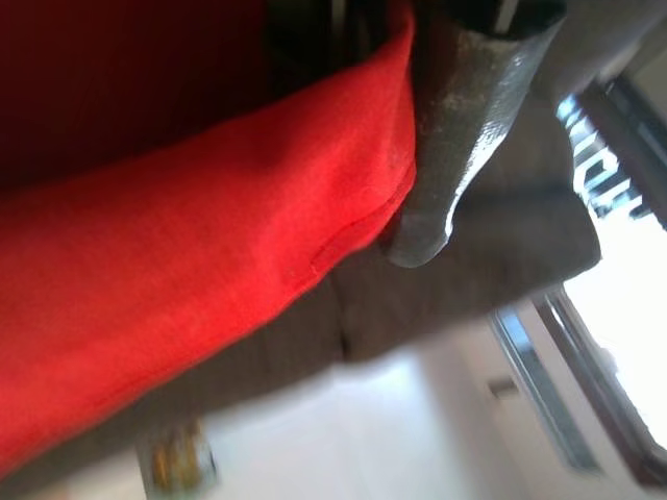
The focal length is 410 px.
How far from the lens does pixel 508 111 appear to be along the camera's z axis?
61 mm

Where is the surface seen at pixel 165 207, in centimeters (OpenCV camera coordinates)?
(-2.7, -0.7, 6.3)

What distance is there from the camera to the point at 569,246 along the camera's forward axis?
88.4 centimetres

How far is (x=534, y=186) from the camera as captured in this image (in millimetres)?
877

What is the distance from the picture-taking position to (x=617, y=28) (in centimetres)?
85.0

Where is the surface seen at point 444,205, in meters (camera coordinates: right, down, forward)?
(0.019, -0.009, 0.074)

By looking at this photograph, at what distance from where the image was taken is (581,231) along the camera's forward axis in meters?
0.907

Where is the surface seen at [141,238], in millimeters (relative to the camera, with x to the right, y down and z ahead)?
(-31, -3, 64)

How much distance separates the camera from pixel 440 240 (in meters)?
0.090

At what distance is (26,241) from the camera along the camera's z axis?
6.4 cm

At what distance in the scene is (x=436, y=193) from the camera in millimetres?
68

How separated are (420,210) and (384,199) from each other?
0.010 m

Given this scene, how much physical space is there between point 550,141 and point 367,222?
39.76 inches

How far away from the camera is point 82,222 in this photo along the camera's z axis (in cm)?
6.5

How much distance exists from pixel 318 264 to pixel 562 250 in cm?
93.9
